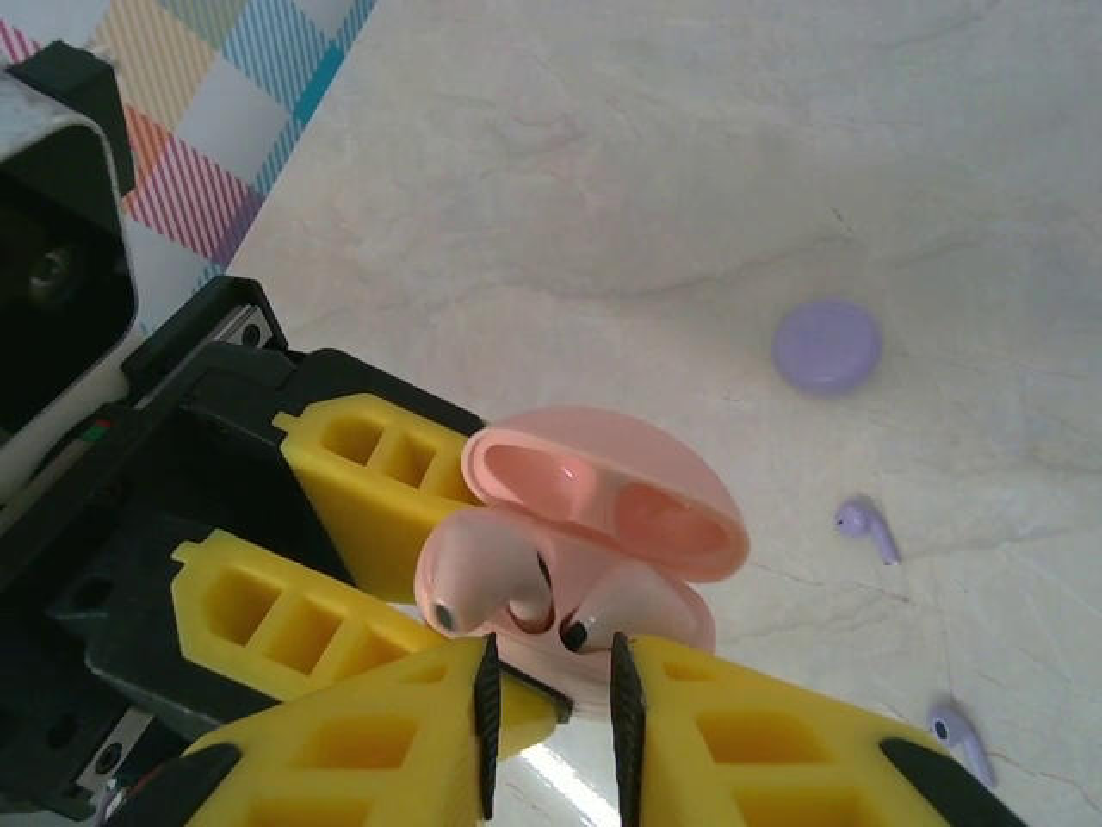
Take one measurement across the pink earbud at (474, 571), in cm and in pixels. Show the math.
Actual span ≈ 1.9 cm
Endpoints: (428, 573), (547, 570)
Apparent span = √((547 - 428)² + (573 - 570)²) = 119 px
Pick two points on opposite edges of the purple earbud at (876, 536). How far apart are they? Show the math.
Actual span ≈ 3.2 cm
Endpoints: (844, 504), (897, 557)
Apparent span = √((897 - 844)² + (557 - 504)²) = 75 px
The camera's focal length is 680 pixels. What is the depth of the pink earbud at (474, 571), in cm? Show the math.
Distance from the camera = focal length · actual span / apparent span = 680 · 1.9 / 119 = 10.9 cm
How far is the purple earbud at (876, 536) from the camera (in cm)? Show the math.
Distance from the camera = focal length · actual span / apparent span = 680 · 3.2 / 75 = 29.0 cm
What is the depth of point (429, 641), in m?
0.107
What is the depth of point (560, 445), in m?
0.103
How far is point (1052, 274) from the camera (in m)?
0.306
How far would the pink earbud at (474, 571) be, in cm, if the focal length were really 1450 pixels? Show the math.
Distance from the camera = focal length · actual span / apparent span = 1450 · 1.9 / 119 = 23.2 cm
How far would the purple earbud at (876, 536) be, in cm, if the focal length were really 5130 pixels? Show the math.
Distance from the camera = focal length · actual span / apparent span = 5130 · 3.2 / 75 = 218.9 cm
